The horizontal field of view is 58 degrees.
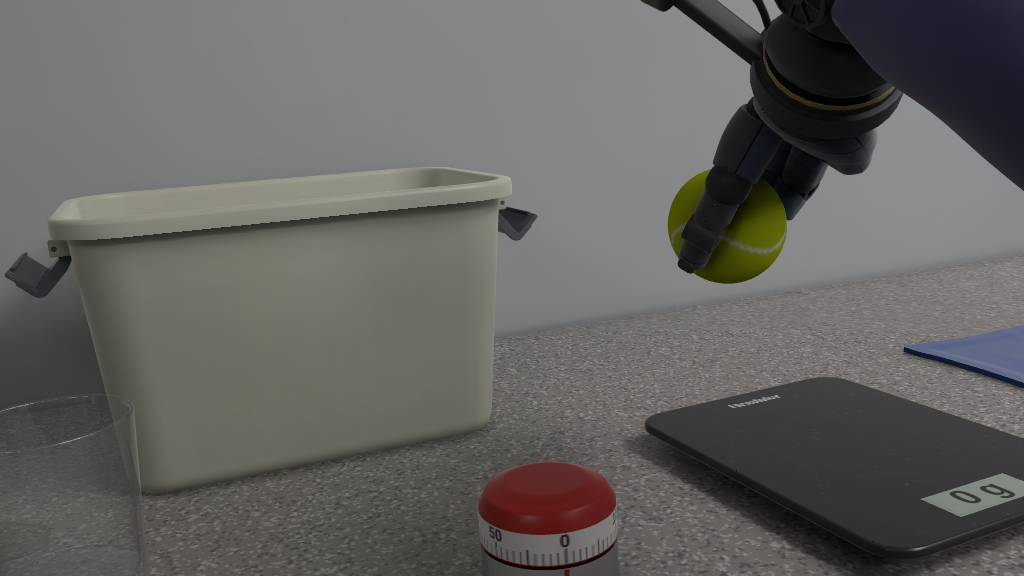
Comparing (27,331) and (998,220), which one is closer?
(27,331)

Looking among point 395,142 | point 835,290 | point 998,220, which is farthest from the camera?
point 998,220

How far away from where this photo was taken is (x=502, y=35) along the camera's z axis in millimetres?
862

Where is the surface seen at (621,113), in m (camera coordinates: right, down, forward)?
(0.109, -0.174, 0.921)

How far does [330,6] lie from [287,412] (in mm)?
387

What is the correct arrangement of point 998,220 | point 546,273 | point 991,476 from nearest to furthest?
point 991,476, point 546,273, point 998,220

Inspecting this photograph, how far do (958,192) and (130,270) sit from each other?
3.131ft

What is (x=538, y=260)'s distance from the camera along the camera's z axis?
914mm

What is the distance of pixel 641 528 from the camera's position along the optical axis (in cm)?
49.4

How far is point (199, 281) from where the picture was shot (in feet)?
1.792

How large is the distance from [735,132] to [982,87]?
0.174 m

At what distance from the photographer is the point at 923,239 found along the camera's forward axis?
109.7 centimetres

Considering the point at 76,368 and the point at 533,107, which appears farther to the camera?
the point at 533,107

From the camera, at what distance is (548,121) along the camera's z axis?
0.894 meters

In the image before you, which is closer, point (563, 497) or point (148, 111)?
point (563, 497)

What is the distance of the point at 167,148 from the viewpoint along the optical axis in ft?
2.526

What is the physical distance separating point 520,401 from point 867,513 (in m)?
0.308

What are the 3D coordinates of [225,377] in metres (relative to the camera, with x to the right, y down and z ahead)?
(-0.176, 0.055, 0.567)

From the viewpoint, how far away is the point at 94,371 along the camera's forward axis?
30.61 inches

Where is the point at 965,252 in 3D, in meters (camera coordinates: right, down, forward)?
(0.553, -0.043, 1.126)

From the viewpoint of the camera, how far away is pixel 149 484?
0.571 meters

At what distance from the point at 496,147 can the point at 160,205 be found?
0.316 m

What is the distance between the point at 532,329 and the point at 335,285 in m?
0.372
